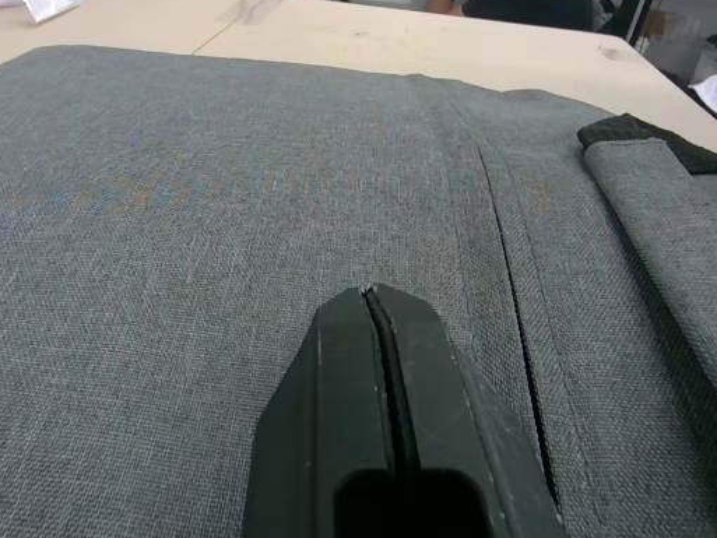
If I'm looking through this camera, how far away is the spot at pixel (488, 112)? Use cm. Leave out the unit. 21.2
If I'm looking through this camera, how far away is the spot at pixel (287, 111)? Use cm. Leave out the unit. 18.9
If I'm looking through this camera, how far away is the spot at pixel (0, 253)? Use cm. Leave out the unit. 11.1
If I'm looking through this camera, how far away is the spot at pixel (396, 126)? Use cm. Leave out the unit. 18.1
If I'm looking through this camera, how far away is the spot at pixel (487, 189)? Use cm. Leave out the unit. 14.9
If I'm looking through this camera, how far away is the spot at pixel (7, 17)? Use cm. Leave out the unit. 41.5
